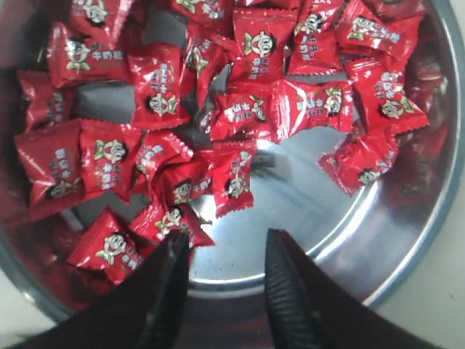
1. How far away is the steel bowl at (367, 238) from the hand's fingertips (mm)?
114
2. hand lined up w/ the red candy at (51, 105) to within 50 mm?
Nope
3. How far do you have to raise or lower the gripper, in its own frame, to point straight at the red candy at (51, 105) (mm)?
up by 36
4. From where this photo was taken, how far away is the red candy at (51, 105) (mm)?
170
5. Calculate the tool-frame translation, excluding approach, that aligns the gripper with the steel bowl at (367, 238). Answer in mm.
right by 78, down by 41
